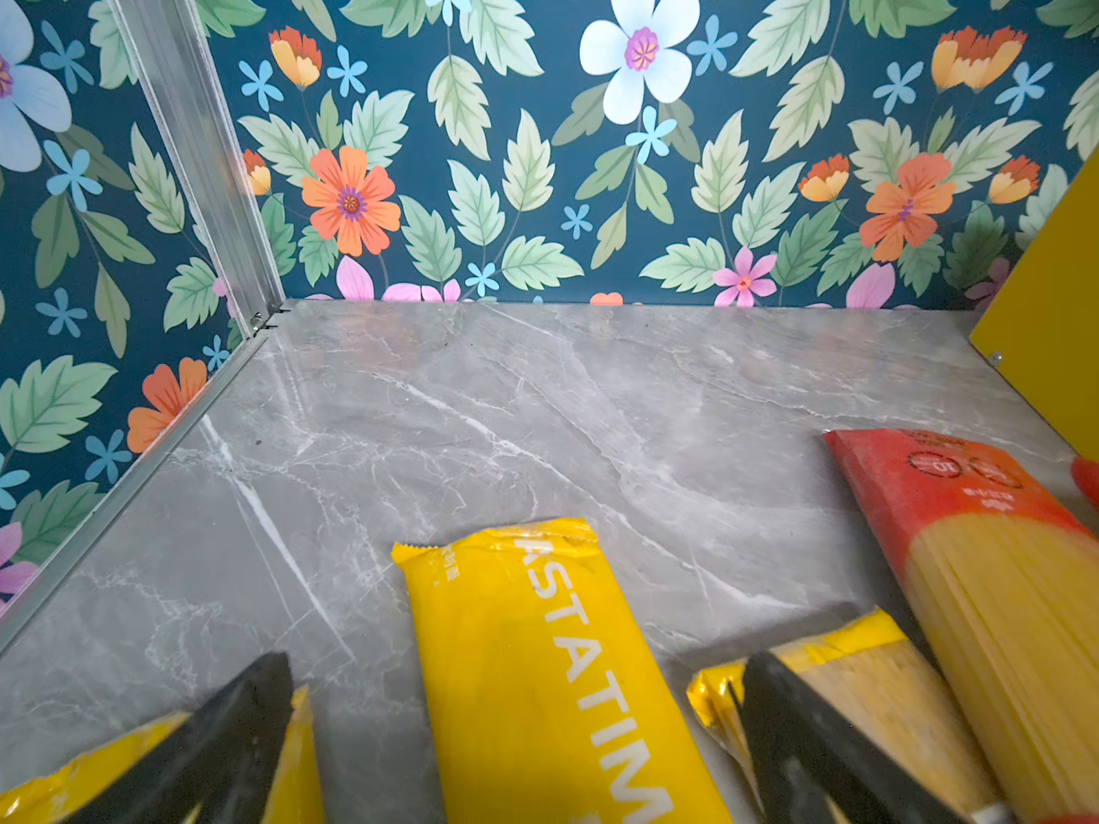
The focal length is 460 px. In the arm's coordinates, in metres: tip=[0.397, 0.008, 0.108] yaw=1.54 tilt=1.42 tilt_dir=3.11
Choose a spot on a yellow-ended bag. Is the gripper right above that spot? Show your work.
Yellow-ended bag: pixel (562, 733)
Where the gripper would land: (517, 806)
Offset right in the picture ≈ 0.014 m
Offset up in the picture ≈ 0.016 m
Picture right, in the arm's axes = (cos(yaw), sin(yaw)) = (cos(1.54), sin(1.54)) = (0.031, 1.000)
Picture up, in the arm's axes = (-sin(yaw), cos(yaw)) = (-1.000, 0.031)
Move = offset right × picture right + offset up × picture up = 0.014 × (0.031, 1.000) + 0.016 × (-1.000, 0.031) = (-0.016, 0.014) m
New position = tip + move = (0.397, 0.008) + (-0.016, 0.014) = (0.381, 0.022) m
Distance to move = √((-0.016)² + 0.014²) = 0.021 m
Lined up (within 0.02 m)? 0.021 ≥ 0.02, so no
